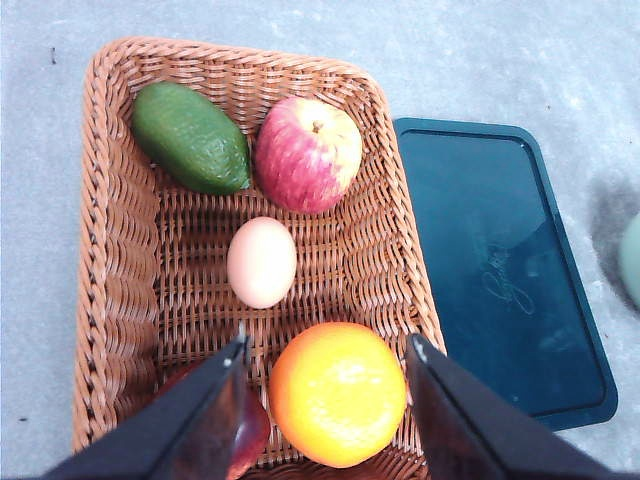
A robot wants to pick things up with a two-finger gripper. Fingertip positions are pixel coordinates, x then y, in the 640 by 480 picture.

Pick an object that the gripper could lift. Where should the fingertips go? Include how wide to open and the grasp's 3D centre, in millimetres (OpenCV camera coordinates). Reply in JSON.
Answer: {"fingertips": [[207, 266], [304, 272]], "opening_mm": 64, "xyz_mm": [-50, 20, 303]}

